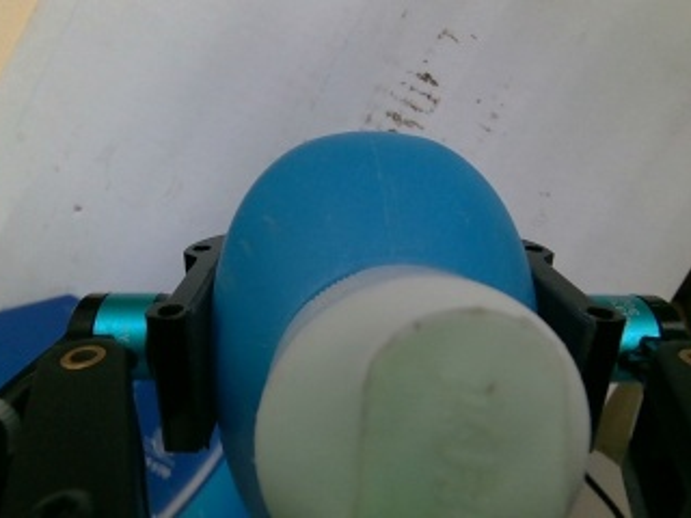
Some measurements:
From the white cap at (426, 398) to pixel (463, 113) it is 12.4 in.
The distance from the camera to pixel (463, 113) exceeds that to pixel (44, 342) by 3.1 in.
From the viewpoint of this photo, the white cap at (426, 398) is 2.2 in away.
